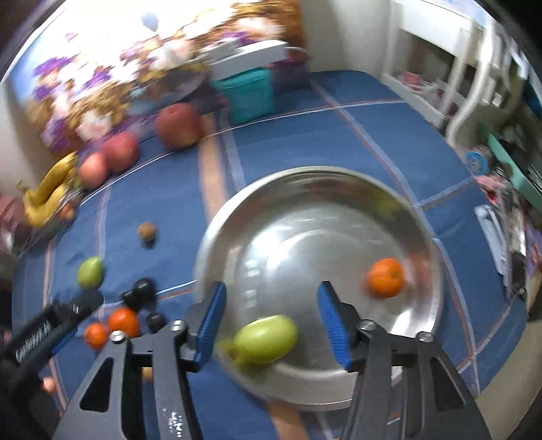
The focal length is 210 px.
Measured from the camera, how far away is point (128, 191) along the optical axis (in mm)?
276

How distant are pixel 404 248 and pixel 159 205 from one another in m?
0.305

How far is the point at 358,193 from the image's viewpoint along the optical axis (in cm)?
21.0

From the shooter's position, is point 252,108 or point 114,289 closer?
point 114,289

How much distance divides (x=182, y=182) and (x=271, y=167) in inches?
4.84

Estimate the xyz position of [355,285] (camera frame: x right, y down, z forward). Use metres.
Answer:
(0.085, 0.053, 0.190)

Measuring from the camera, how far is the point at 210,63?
0.690 ft

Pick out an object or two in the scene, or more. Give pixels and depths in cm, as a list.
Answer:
- green fruit (266, 338): 14.9 cm
- orange (386, 277): 16.1 cm
- steel bowl (426, 244): 16.4 cm

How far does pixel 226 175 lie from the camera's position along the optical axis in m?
0.253

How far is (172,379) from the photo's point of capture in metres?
0.047

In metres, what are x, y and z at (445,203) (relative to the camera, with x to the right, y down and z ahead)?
(0.245, -0.040, 0.211)

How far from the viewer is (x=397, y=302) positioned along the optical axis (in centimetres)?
17.4

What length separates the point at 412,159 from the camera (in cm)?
24.4

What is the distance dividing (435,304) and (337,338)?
0.475ft

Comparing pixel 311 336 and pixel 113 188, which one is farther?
pixel 113 188

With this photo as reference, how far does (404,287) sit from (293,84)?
0.395 m

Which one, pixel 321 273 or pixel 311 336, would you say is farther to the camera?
pixel 321 273

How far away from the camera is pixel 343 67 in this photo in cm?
37.9
